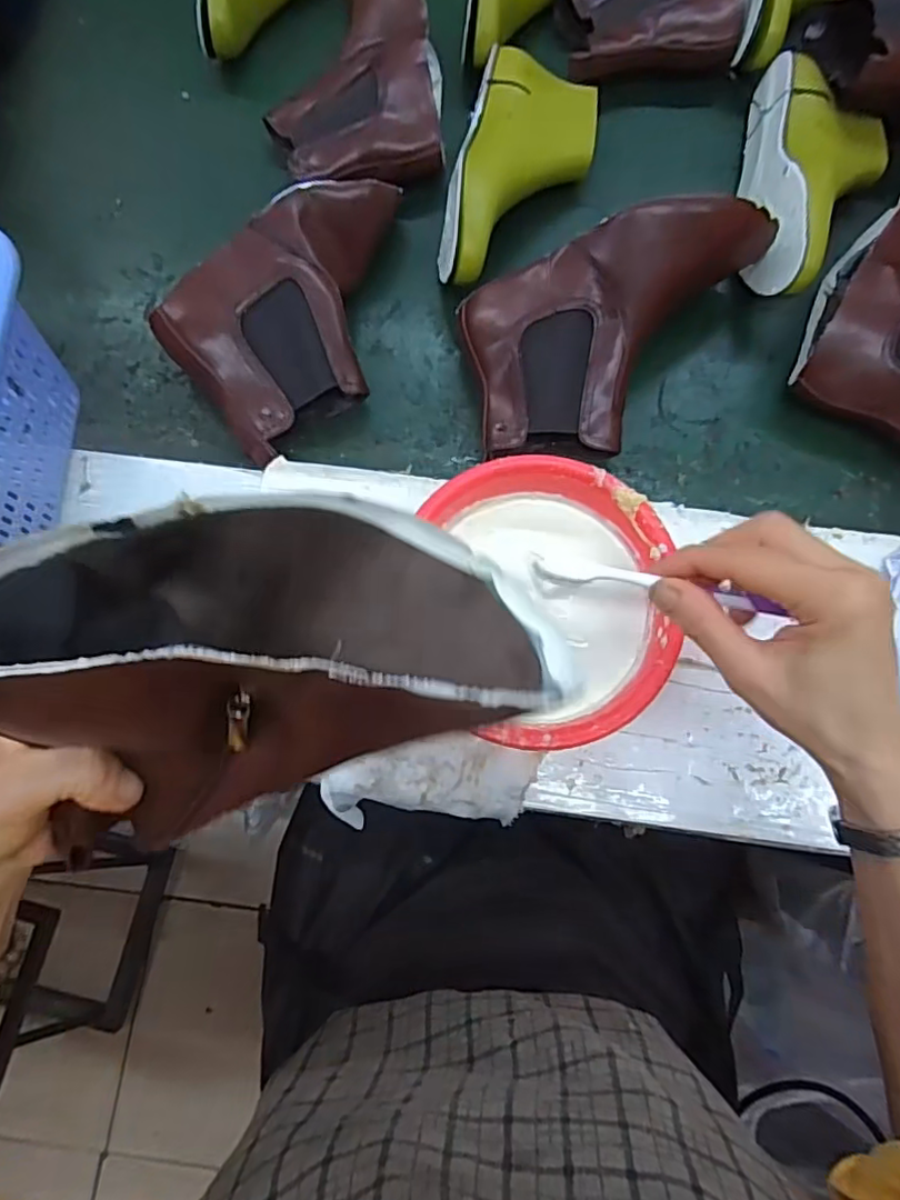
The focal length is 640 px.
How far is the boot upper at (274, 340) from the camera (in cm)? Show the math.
Edge pixels: (177, 365), (401, 189)
True span ≈ 24.3 cm
Apparent span = √((401 - 177)² + (365 - 189)²) = 285 px
Depth = focal length × true span / apparent span = 640 × 24.3 / 285 = 54.6 cm
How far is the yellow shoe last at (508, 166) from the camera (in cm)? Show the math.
Edge pixels: (523, 50), (449, 284)
True span ≈ 22.0 cm
Apparent span = √((523 - 449)² + (284 - 50)²) = 245 px
Depth = focal length × true span / apparent span = 640 × 22.0 / 245 = 57.5 cm
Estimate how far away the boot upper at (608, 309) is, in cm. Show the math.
Edge pixels: (478, 392), (776, 232)
True span ≈ 27.2 cm
Apparent span = √((776 - 478)² + (392 - 232)²) = 338 px
Depth = focal length × true span / apparent span = 640 × 27.2 / 338 = 51.5 cm
